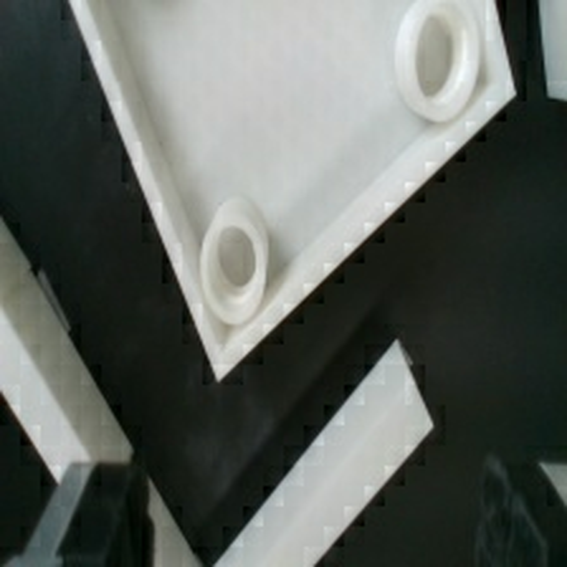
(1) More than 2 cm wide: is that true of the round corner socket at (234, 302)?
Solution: Yep.
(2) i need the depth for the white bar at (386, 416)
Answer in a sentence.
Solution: Looking through the camera, the white bar at (386, 416) is about 21.6 cm away.
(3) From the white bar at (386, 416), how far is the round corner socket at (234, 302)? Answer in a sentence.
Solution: Measured in 3D, the distance from the white bar at (386, 416) to the round corner socket at (234, 302) is 8.9 cm.
